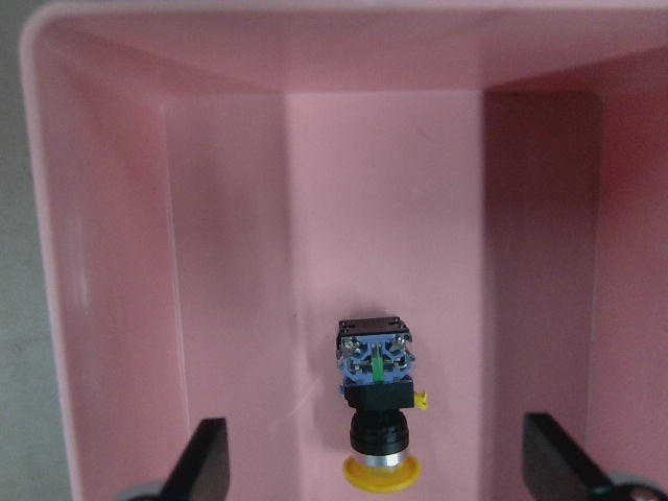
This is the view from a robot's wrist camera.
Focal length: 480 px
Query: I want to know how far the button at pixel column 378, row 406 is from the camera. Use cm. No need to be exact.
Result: 23cm.
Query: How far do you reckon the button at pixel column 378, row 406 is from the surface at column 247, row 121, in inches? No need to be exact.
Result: 6in.
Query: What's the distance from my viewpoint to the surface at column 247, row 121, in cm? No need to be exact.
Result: 23cm.
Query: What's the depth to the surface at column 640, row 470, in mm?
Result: 232mm.
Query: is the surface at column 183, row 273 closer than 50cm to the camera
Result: Yep.
